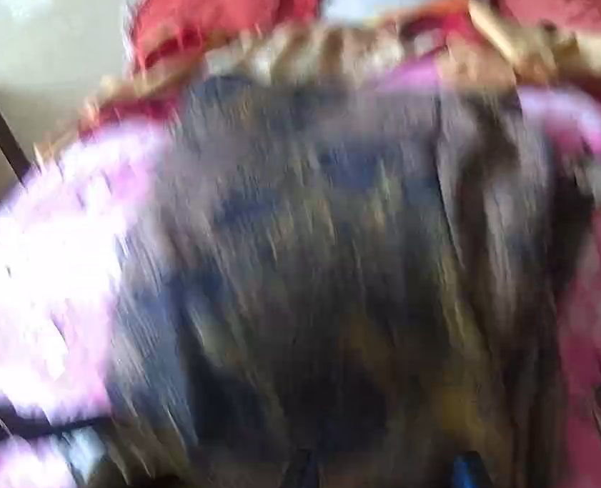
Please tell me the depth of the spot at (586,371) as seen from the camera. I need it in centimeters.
16.6 centimeters

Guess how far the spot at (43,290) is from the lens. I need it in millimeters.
334 millimeters

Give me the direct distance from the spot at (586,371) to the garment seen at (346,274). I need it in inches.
4.8 inches

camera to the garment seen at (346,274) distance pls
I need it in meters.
0.161 meters

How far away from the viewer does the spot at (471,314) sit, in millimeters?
138 millimeters

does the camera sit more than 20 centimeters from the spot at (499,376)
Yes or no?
no

